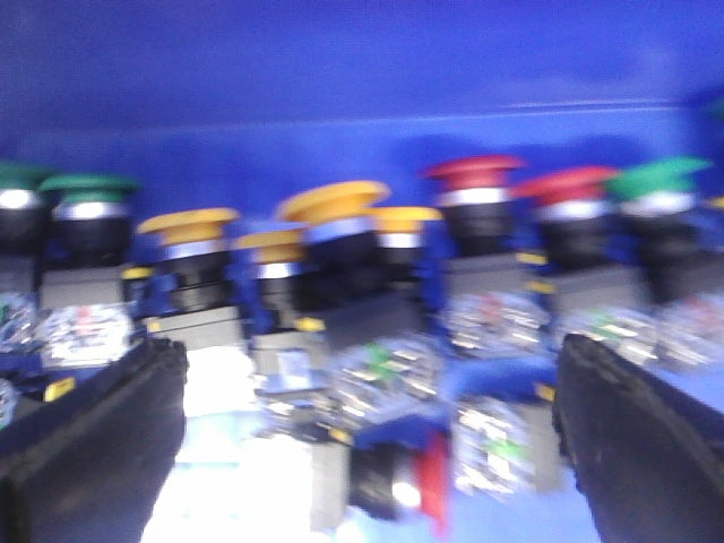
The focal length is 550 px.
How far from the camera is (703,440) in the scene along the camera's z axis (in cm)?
6.6

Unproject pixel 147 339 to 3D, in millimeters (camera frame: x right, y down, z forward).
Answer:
(-37, 16, 96)

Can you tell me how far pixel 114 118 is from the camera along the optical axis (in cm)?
22.9

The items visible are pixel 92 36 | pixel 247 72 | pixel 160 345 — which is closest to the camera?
pixel 160 345

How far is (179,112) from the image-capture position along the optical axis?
0.746 ft

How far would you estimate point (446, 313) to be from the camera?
217 millimetres

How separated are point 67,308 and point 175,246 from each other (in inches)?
1.94

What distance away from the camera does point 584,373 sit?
9.2 cm

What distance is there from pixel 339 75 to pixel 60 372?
15.9 cm

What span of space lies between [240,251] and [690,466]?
192 millimetres

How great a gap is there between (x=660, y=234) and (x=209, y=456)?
20.0cm

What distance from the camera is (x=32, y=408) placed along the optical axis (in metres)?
0.21

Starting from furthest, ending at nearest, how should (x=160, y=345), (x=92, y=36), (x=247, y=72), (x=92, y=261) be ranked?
1. (x=92, y=261)
2. (x=247, y=72)
3. (x=92, y=36)
4. (x=160, y=345)

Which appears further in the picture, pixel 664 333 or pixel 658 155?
pixel 658 155

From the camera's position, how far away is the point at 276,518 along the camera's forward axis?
211mm

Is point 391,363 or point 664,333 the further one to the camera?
point 664,333

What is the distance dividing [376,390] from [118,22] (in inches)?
5.34

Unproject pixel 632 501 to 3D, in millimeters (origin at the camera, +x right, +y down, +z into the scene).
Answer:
(39, 36, 80)

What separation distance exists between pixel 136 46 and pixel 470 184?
0.12 metres

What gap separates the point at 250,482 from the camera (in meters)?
0.21

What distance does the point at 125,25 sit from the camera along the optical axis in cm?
16.3

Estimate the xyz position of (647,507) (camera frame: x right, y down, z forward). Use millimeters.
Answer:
(39, 36, 76)

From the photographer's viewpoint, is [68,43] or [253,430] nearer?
[68,43]
